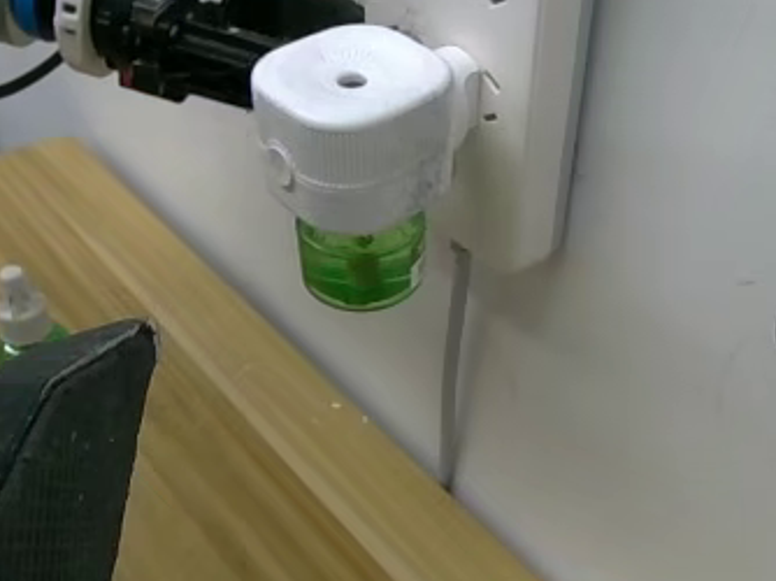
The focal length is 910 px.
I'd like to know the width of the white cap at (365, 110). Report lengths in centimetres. 6.7 centimetres
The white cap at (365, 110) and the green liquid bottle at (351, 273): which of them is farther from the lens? The green liquid bottle
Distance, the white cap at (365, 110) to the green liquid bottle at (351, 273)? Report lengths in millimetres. 65 millimetres
